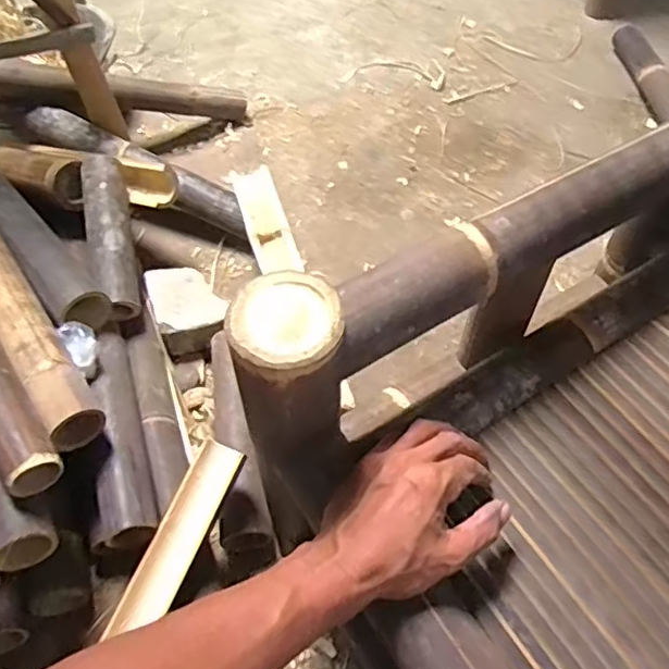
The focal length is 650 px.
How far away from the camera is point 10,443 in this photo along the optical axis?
0.654m

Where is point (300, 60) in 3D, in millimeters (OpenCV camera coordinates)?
(-77, -623, 1451)

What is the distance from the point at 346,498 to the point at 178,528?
0.323 m

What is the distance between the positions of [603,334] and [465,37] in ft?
3.727

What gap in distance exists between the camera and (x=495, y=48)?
4.878 ft

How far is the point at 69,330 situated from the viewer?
0.807 m

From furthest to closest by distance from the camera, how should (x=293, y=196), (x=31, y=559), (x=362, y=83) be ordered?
(x=362, y=83)
(x=293, y=196)
(x=31, y=559)

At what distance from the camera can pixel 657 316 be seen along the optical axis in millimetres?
639

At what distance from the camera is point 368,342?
47.5cm

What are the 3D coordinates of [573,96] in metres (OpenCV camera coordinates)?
(0.517, -0.515, 1.389)

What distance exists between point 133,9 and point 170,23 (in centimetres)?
10.6

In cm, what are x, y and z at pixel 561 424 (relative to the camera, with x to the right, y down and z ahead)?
(19.6, 7.7, 56.9)

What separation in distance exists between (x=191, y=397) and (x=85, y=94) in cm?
54.6

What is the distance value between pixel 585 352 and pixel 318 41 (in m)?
1.159

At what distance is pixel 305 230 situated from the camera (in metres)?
1.153

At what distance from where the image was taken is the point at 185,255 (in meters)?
1.118

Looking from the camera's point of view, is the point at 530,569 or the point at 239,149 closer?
the point at 530,569

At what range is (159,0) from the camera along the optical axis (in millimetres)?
1590

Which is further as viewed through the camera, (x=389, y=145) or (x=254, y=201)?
(x=389, y=145)

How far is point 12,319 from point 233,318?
0.443 metres

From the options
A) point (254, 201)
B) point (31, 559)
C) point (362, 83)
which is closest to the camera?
point (31, 559)

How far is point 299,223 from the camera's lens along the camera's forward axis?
3.810ft

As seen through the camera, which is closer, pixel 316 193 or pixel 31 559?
pixel 31 559
